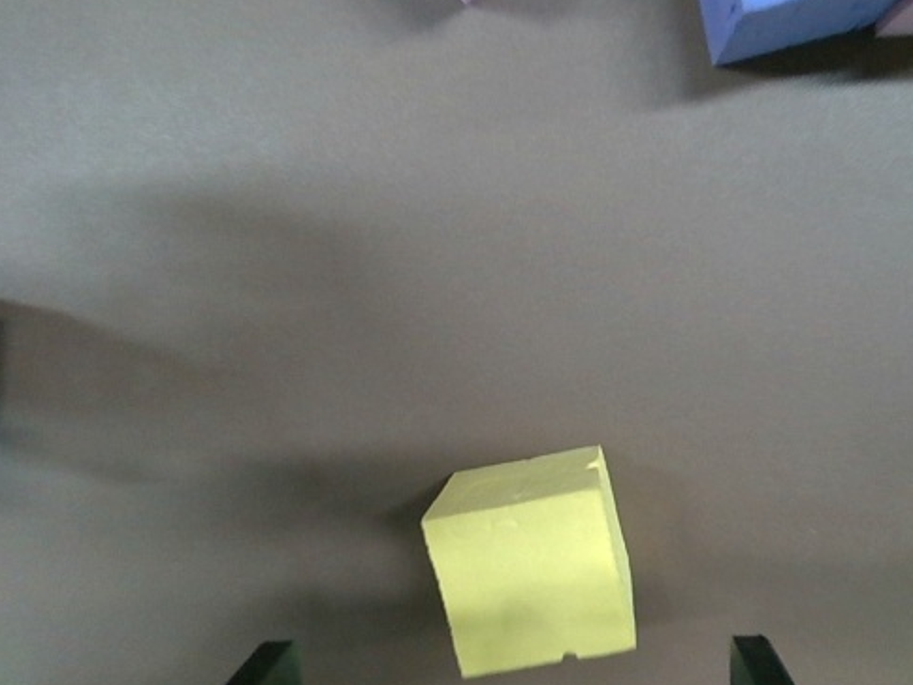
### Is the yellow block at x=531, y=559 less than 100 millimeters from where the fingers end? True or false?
true

